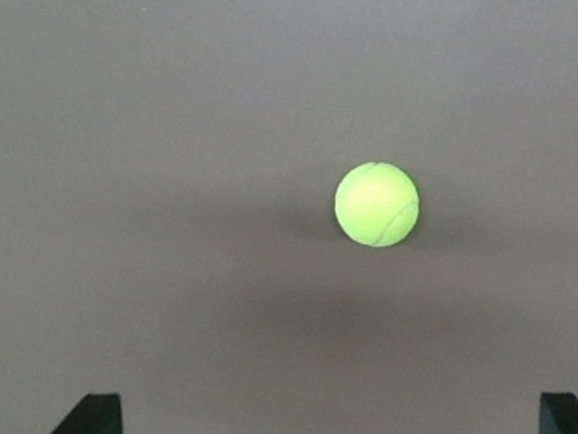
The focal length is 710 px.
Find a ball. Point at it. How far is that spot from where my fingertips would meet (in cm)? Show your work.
Where the fingertips would meet: pixel (333, 404), depth ≈ 16.4 cm
Ball: pixel (376, 205), depth ≈ 53.5 cm
Ahead = object depth - fingertip depth = 53.5 - 16.4 = 37.1 cm
Right of the fingertips ≈ 0.9 cm
Down from the fingertips ≈ -1.1 cm
Distance = sqrt(ahead^2 + right^2 + down^2) = sqrt(37.1^2 + 0.9^2 + (-1.1)^2) = 37.1 cm
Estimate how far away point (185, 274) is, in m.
0.59
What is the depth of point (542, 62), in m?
0.57
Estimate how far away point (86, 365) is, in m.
0.61
